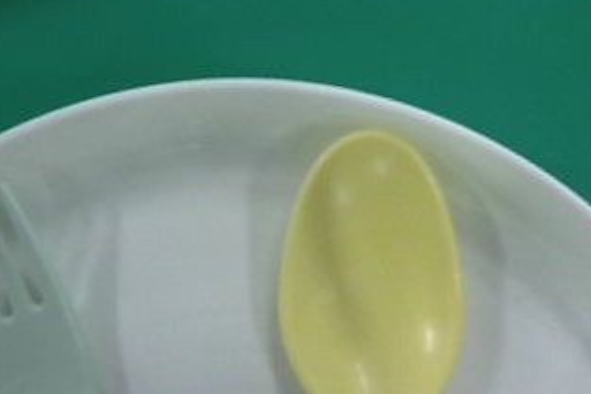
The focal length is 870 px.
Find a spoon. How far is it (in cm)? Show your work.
Pixel: (370, 301)
Edges: (282, 337), (460, 337)
Span in the image = 460 - 282 = 178 px
Real span: about 3.2 cm
Depth = focal length * real span / span in the image = 870 * 3.2 / 178 = 15.6 cm
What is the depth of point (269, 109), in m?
0.162
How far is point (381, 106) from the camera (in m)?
0.161
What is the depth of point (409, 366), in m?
0.156
